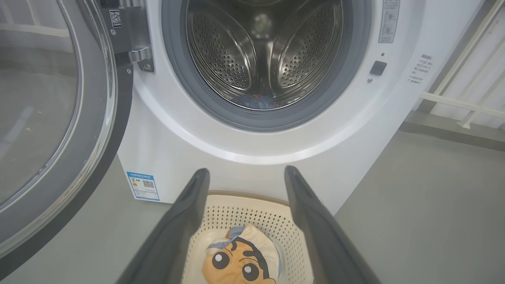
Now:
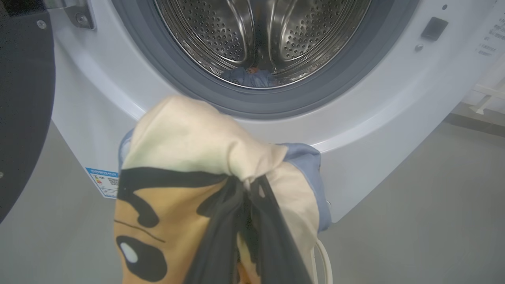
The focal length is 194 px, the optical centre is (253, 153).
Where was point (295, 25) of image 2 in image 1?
[289, 60]
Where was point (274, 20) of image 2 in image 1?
[273, 57]
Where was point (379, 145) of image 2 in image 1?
[353, 149]
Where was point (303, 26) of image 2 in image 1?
[296, 60]
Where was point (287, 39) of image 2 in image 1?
[283, 71]
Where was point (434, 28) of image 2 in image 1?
[378, 67]
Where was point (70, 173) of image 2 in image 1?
[105, 181]
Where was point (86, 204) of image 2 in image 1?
[119, 206]
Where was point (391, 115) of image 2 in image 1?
[358, 126]
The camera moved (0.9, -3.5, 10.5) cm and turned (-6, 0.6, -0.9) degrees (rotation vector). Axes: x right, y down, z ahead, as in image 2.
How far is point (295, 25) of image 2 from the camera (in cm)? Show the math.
In image 1: (289, 60)
Lens distortion: small
Corrected for the turn = (289, 60) rotated by (6, -0.6, 0.9) degrees = (291, 34)
Disparity in y = 34 - 25 = 9 px, too small to triangulate
Depth: about 51.9 cm
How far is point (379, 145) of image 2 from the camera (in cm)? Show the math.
In image 1: (353, 149)
Lens distortion: small
Corrected for the turn = (353, 149) rotated by (6, -0.6, 0.9) degrees = (351, 130)
Disparity in x = 351 - 379 = -28 px
Pixels from centre = 351 - 253 = 98 px
Depth = (focal length * move right - pixels from centre * move ahead) / disparity = (194 * 0.9 - 98 * 10.5) / (-28) = (174.6 - 1029) / (-28) = -854.4 / (-28) = 30.5 cm
